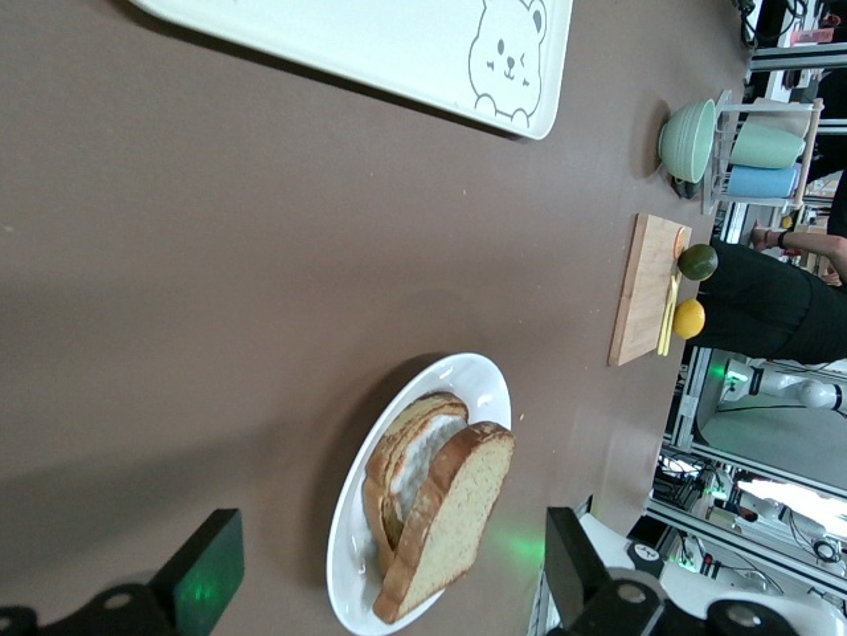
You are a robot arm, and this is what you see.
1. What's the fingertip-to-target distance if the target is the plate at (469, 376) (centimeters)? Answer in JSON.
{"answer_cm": 25.3}
